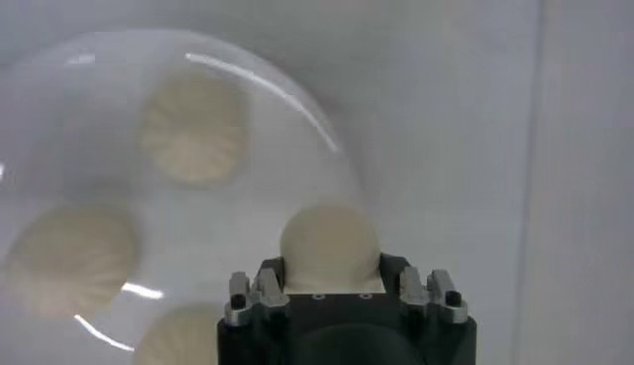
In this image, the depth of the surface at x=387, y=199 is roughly 339 mm.
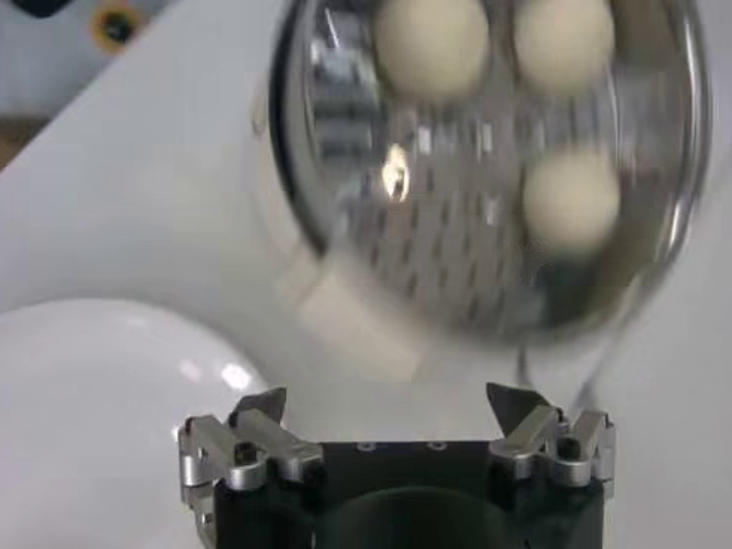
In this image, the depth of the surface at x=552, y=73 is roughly 346 mm.
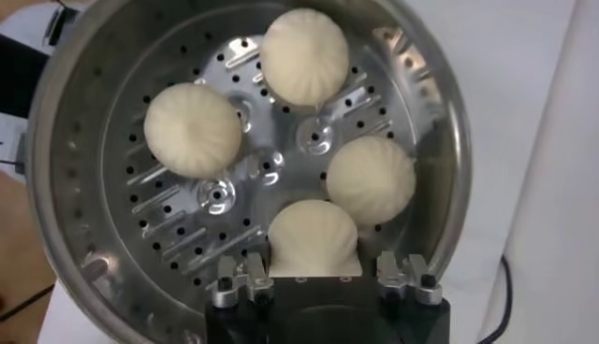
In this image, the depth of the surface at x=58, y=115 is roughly 207 mm.
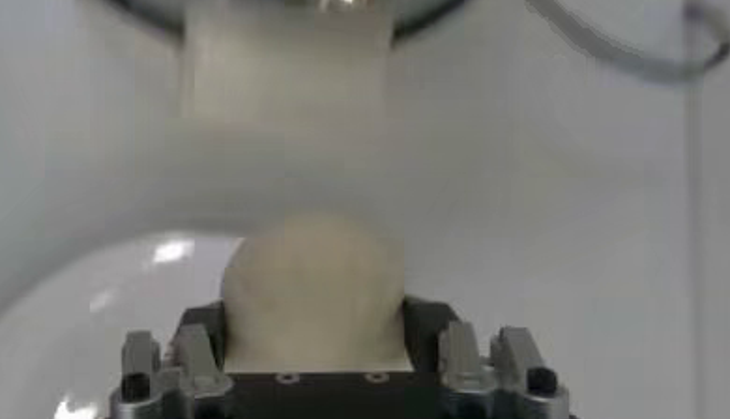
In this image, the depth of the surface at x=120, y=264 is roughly 389 mm.
